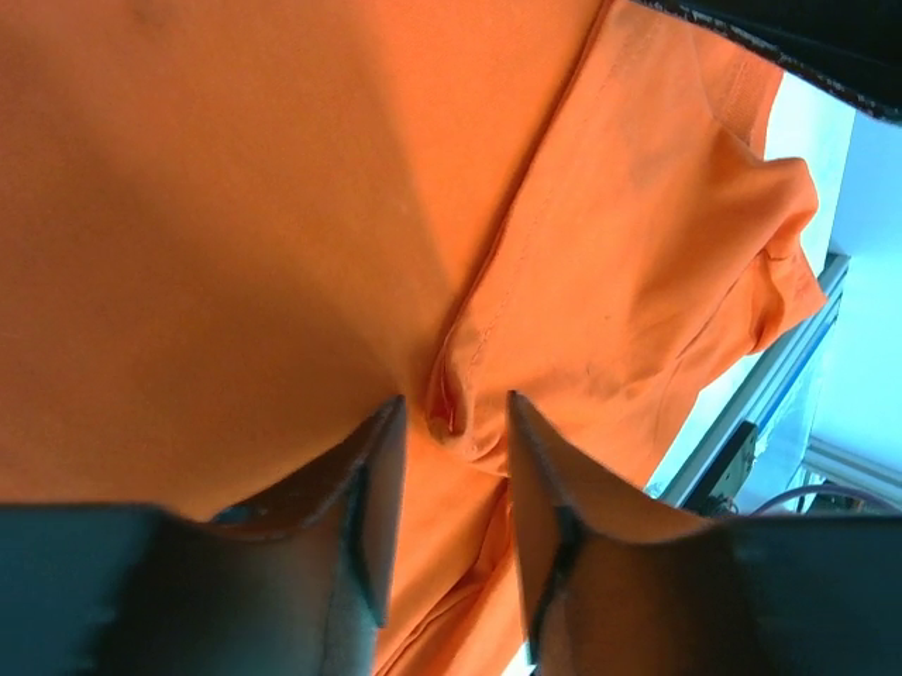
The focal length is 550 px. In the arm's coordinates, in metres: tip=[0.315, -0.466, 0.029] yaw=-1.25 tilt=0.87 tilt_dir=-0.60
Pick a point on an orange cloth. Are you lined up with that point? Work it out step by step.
Orange cloth: at (274, 203)
Where the gripper would land if lowered straight down: (429, 397)
Error right in the picture ≈ -0.039 m
Error up in the picture ≈ 0.057 m
Picture right, in the arm's axes = (cos(yaw), sin(yaw)) = (cos(-1.25), sin(-1.25)) = (0.315, -0.949)
Picture up, in the arm's axes = (-sin(yaw), cos(yaw)) = (0.949, 0.315)
Move = error right * picture right + error up * picture up = -0.039 * (0.315, -0.949) + 0.057 * (0.949, 0.315) = (0.042, 0.055) m
New position = tip + move = (0.315, -0.466) + (0.042, 0.055) = (0.357, -0.411) m
Length of the move = sqrt(0.042^2 + 0.055^2) = 0.069 m
Lined up (within 0.02 m)? 0.069 >= 0.02, so no
